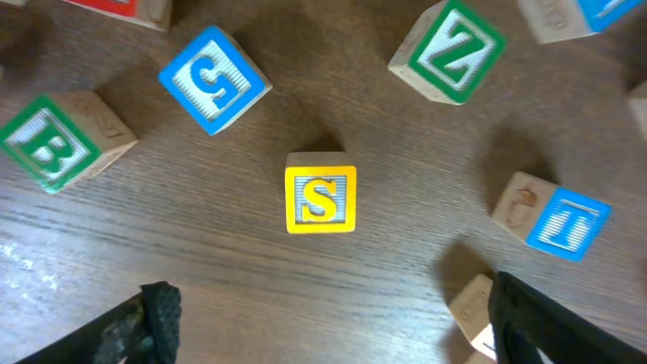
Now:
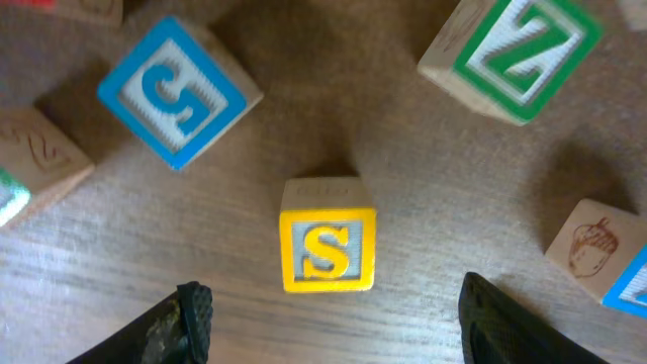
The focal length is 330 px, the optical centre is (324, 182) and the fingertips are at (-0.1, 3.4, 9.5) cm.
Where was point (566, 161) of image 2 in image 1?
[502, 141]
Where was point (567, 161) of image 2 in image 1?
[503, 141]
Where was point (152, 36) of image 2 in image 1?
[200, 38]
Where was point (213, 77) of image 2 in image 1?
[241, 67]
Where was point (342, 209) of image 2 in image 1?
[332, 166]
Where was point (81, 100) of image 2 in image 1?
[131, 89]
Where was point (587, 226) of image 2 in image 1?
[519, 191]
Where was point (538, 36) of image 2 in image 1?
[465, 43]
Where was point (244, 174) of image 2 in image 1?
[256, 148]
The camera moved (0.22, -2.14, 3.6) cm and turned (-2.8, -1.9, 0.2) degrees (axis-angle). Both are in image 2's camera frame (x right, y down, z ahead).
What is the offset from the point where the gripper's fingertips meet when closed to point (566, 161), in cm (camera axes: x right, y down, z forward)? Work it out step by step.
Same point in image 1: (502, 141)
Lens distortion: small
Without the rotation = (502, 141) rotated by (2.8, 1.9, -0.2) degrees = (518, 123)
Shift in x = 518 - 566 = -48 px
Pixels from centre = 518 - 324 = 194 px
Depth = (focal length * move right - pixels from centre * move ahead) / shift = (330 * 0.22 - 194 * 3.6) / (-48) = (72.6 - 698.4) / (-48) = -625.8 / (-48) = 13.0 cm
Right of the camera ~ 9.7 cm
Down from the camera ~ -0.9 cm
From the fingertips = (right, down, depth) - fingertips = (9.7, -0.9, 13.0) - (-0.1, 3.4, 9.5) = (9.8, -4.3, 3.5) cm
Would closing now pinch that exact spot? no
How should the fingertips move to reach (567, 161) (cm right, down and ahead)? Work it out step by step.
Same point in image 1: (503, 141)
Lens distortion: small
Without the rotation = (503, 141) rotated by (2.8, 1.9, -0.2) degrees = (519, 123)
Shift in x = 519 - 567 = -48 px
Pixels from centre = 519 - 324 = 195 px
Depth = (focal length * move right - pixels from centre * move ahead) / shift = (330 * 0.22 - 195 * 3.6) / (-48) = (72.6 - 702) / (-48) = -629.4 / (-48) = 13.1 cm
Right of the camera ~ 9.8 cm
Down from the camera ~ -0.9 cm
From the fingertips = (right, down, depth) - fingertips = (9.8, -0.9, 13.1) - (-0.1, 3.4, 9.5) = (9.9, -4.3, 3.6) cm
Would closing now pinch that exact spot? no
